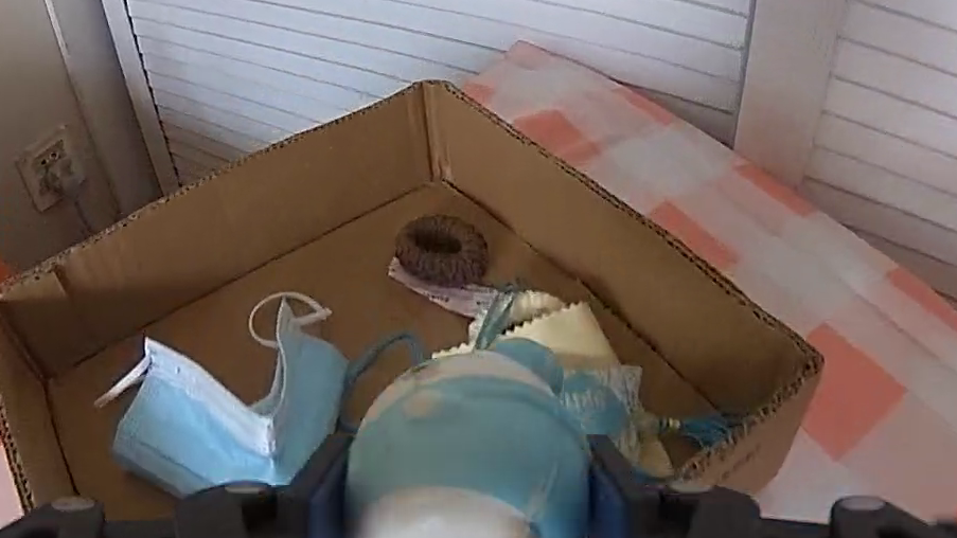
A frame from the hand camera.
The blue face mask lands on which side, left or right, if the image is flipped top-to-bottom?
left
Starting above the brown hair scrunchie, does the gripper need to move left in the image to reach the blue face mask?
yes
